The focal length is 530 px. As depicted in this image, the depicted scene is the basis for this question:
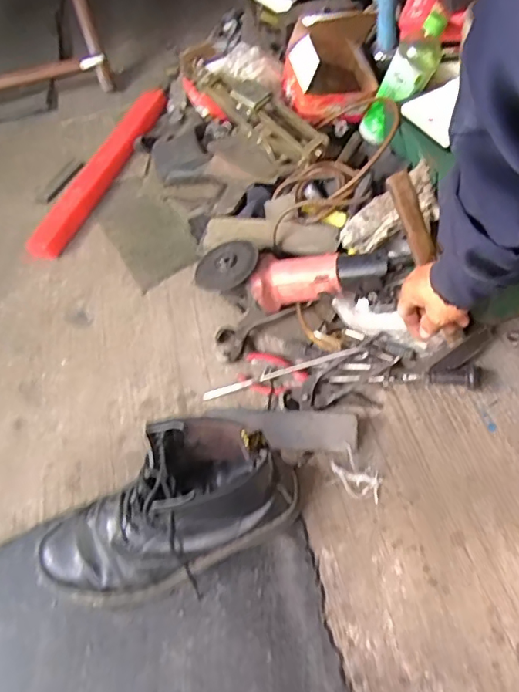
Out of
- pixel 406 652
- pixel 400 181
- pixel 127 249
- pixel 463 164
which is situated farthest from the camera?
pixel 127 249

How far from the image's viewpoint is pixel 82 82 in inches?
41.86

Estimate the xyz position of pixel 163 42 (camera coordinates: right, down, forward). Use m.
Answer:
(-0.206, -0.669, 1.156)

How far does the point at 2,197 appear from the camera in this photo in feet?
3.132

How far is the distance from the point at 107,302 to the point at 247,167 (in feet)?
1.001

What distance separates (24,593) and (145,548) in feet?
0.534

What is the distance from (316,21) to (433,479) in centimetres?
63.2

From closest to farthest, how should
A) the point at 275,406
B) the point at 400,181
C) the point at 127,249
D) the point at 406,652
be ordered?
the point at 406,652
the point at 400,181
the point at 275,406
the point at 127,249

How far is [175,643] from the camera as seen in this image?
563 mm

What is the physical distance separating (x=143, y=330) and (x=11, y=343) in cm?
18.7

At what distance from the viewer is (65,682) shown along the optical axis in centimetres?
56.1

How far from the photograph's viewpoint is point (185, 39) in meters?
1.171

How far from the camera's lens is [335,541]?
0.599m

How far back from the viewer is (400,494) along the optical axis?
61.4 centimetres

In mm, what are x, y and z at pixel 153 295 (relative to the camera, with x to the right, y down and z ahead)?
(-158, -81, 832)

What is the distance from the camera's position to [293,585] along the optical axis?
1.892 ft

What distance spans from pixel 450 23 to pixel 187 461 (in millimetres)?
667

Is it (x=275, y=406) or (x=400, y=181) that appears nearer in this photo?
(x=400, y=181)

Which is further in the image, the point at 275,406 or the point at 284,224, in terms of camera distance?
the point at 284,224

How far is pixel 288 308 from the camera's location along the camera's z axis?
0.757m

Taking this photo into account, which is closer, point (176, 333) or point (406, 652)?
point (406, 652)

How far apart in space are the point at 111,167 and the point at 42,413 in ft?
1.452

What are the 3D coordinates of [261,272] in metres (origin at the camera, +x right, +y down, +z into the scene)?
(0.005, -0.102, 0.724)
